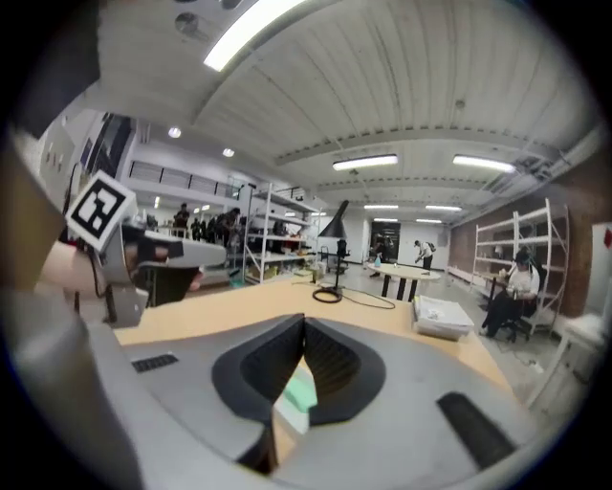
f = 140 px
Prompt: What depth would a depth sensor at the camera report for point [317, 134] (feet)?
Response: 7.6

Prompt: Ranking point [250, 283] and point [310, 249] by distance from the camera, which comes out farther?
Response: point [310, 249]

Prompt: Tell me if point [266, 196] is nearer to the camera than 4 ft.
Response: no

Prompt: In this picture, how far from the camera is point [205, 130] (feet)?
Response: 6.3

